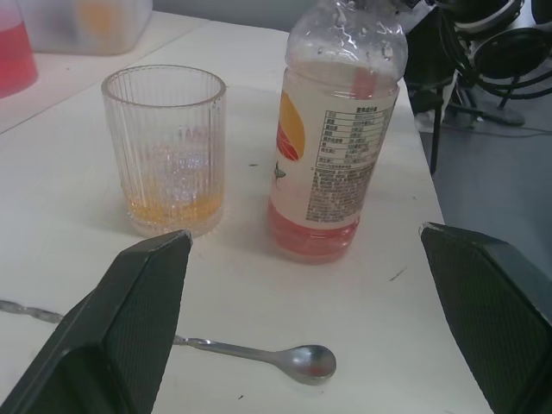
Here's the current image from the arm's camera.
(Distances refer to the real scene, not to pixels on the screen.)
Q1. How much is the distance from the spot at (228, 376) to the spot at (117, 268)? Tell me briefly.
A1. Estimated: 4.6 inches.

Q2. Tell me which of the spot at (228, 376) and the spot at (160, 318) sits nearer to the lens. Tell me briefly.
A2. Should be the spot at (160, 318).

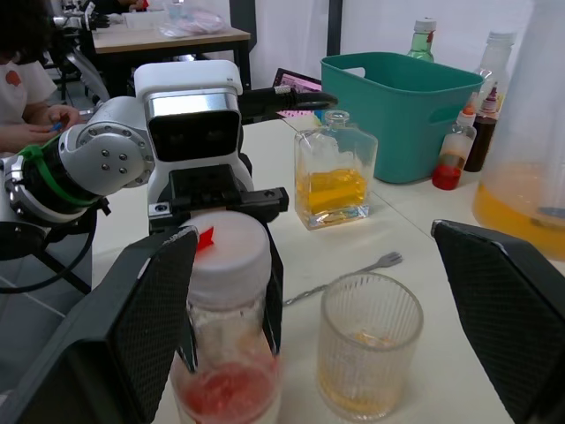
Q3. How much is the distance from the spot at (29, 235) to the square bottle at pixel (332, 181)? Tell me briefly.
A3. Estimated: 12.6 inches.

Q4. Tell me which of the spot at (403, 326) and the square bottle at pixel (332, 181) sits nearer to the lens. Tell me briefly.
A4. Should be the spot at (403, 326).

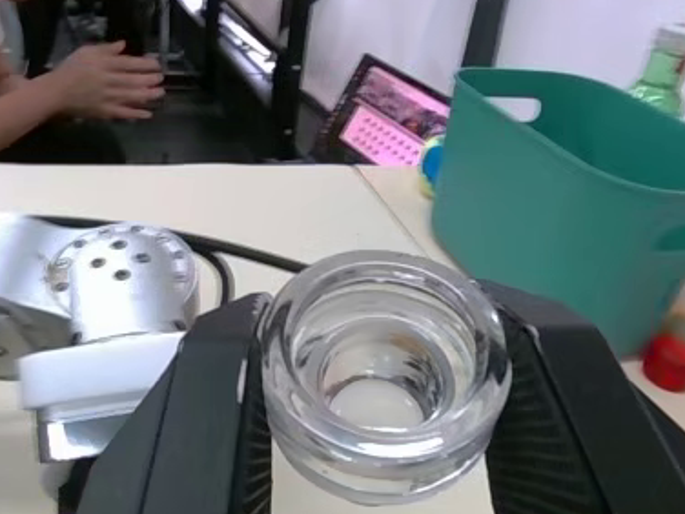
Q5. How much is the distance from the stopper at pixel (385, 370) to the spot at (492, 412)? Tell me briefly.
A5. Estimated: 0.7 inches.

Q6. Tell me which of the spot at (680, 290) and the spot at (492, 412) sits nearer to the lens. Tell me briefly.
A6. Should be the spot at (492, 412).

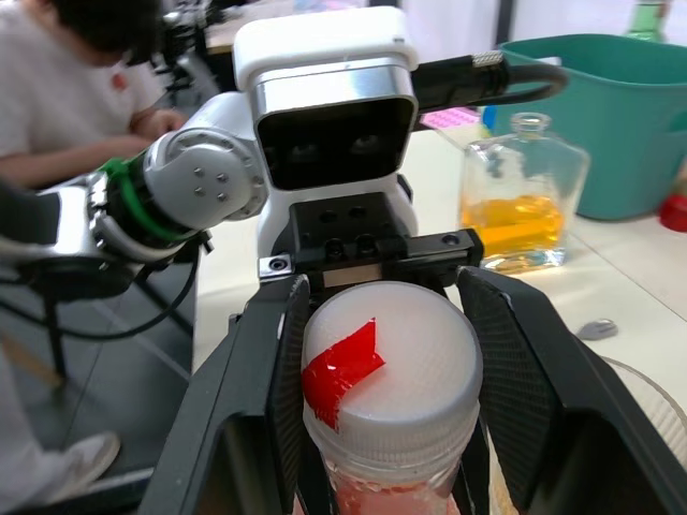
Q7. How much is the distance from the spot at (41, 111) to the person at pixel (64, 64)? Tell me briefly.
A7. Estimated: 4.3 inches.

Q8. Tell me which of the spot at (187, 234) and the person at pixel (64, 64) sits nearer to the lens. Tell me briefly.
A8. Should be the spot at (187, 234).

